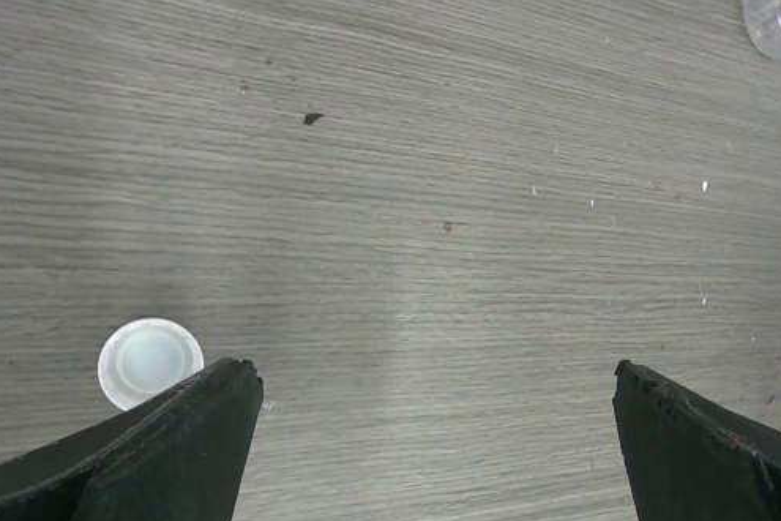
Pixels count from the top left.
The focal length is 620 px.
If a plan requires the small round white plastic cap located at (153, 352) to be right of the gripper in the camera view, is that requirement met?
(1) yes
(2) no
2
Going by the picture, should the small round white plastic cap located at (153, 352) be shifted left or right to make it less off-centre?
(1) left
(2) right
2
